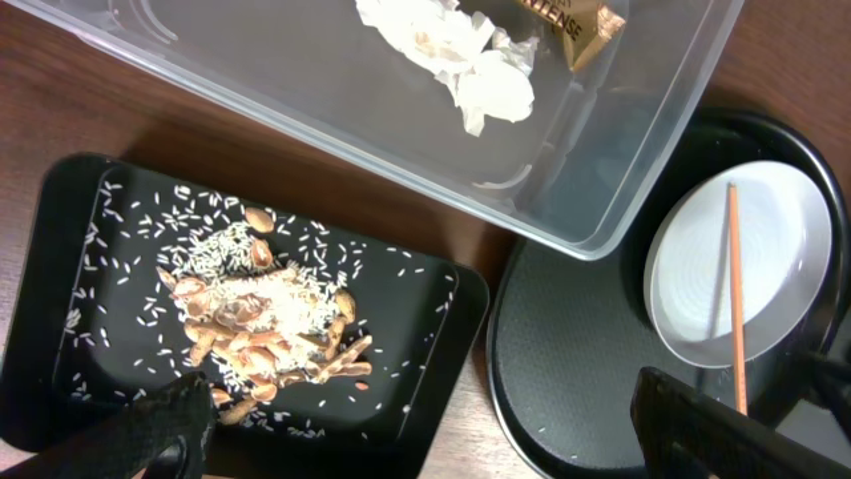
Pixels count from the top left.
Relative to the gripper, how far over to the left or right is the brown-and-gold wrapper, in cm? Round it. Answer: right: 11 cm
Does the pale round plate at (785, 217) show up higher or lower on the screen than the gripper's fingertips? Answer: higher
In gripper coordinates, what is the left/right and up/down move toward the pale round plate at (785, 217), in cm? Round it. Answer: right: 32 cm, down: 8 cm
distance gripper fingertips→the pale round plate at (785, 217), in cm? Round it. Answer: approx. 44 cm
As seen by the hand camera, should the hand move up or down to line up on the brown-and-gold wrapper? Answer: up
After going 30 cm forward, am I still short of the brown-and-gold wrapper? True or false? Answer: false
